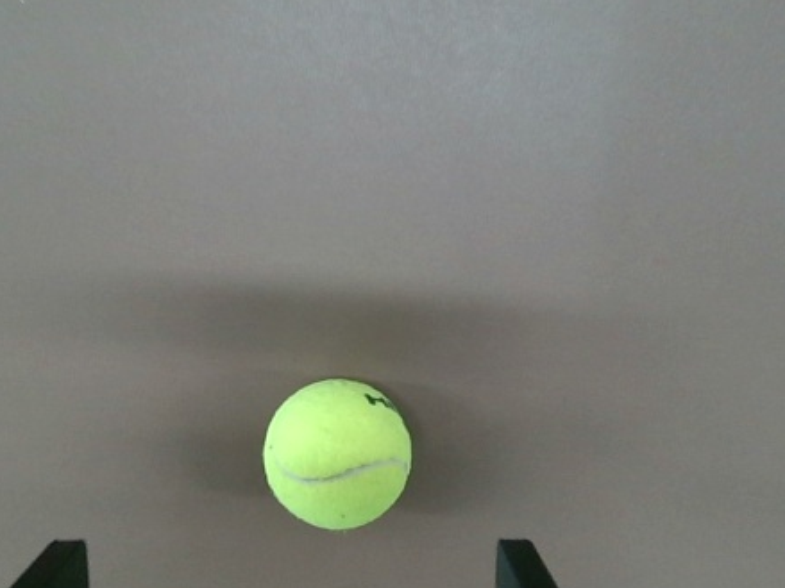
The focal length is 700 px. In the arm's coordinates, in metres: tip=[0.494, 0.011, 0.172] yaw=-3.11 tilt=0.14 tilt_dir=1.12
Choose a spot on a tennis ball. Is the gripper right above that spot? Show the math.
Tennis ball: at (338, 444)
Going straight down, the gripper lands at: (339, 344)
Error right in the picture ≈ 0.001 m
Error up in the picture ≈ -0.030 m
Picture right, in the arm's axes = (cos(yaw), sin(yaw)) = (cos(-3.11), sin(-3.11)) = (-1.000, -0.032)
Picture up, in the arm's axes = (-sin(yaw), cos(yaw)) = (0.032, -1.000)
Move = error right * picture right + error up * picture up = 0.001 * (-1.000, -0.032) + (-0.030) * (0.032, -1.000) = (-0.002, 0.030) m
New position = tip + move = (0.494, 0.011) + (-0.002, 0.030) = (0.492, 0.041) m
Length of the move = sqrt((-0.002)^2 + 0.030^2) = 0.030 m
Lined up (within 0.02 m)? 0.030 >= 0.02, so no
